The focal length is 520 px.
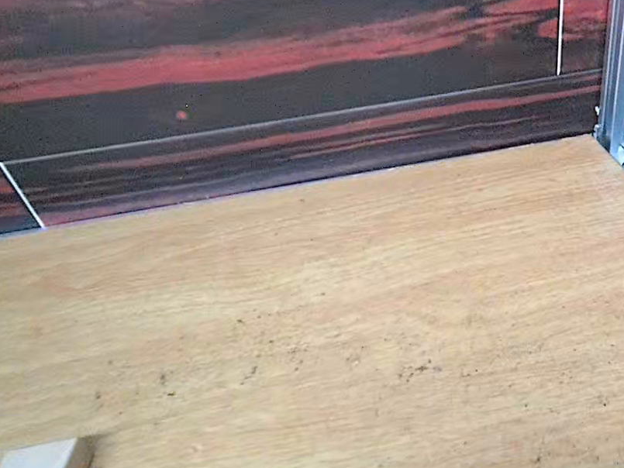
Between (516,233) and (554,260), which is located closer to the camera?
(554,260)

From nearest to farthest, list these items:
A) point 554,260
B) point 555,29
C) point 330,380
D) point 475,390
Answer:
point 475,390 → point 330,380 → point 554,260 → point 555,29

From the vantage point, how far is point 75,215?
53.0cm

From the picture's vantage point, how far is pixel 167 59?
0.460m

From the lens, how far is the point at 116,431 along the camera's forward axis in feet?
0.961

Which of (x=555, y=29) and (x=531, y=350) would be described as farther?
(x=555, y=29)

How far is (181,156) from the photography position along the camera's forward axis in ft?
1.641

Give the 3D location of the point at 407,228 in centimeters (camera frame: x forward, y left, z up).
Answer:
(38.9, -7.2, 0.4)

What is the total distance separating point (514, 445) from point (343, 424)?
84 mm

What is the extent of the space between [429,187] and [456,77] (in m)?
0.100

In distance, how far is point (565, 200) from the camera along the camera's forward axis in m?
0.379

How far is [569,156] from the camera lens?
433 millimetres

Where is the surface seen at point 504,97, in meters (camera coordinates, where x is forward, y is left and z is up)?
(0.458, -0.176, 0.119)

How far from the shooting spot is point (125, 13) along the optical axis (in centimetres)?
44.4

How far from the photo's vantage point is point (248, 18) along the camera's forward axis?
0.440 meters

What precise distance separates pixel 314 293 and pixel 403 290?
2.26 inches

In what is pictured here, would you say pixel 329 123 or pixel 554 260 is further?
pixel 329 123

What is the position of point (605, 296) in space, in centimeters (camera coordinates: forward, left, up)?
(28.0, -17.5, -3.5)

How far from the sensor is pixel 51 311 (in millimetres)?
395

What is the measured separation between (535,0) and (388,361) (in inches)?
12.72

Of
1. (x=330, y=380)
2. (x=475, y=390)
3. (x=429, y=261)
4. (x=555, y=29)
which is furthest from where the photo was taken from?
(x=555, y=29)

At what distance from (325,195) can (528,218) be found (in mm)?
170

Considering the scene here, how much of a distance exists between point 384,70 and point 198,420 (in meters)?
0.298
